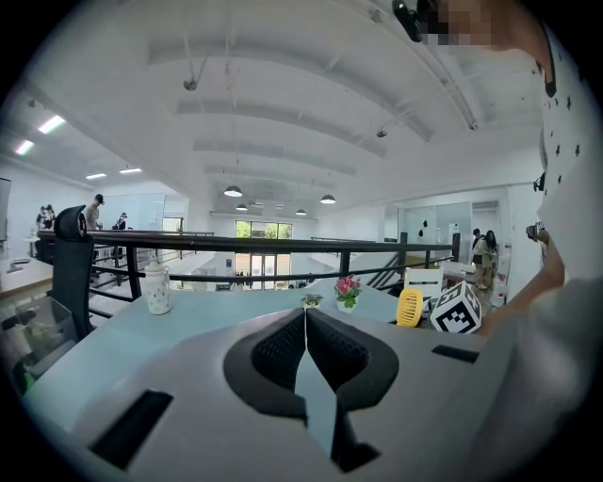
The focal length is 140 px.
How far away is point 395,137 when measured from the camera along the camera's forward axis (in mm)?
2817

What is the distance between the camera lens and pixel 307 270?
715.5 centimetres

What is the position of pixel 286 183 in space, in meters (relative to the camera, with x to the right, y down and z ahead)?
(-0.669, -2.469, 5.869)

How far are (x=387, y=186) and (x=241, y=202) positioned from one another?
5931mm

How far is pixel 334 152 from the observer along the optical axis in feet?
12.920

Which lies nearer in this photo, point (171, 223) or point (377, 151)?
point (377, 151)

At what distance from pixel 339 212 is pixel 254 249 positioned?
5836mm

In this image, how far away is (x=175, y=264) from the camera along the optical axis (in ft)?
11.021

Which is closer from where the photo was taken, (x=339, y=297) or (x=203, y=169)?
(x=339, y=297)

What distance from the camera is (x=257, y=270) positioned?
6.821m

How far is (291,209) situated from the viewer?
668.8 centimetres

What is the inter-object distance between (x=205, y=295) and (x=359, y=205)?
17.999ft

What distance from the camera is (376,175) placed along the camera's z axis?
436.9cm

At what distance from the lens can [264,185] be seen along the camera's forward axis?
236.96 inches

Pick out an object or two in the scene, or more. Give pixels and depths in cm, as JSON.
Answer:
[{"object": "fan", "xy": [408, 306], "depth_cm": 22.3}]

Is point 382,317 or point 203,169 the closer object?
point 382,317

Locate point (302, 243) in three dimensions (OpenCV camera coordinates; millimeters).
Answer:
(3, 20, 862)

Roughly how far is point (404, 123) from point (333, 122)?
1.604 meters
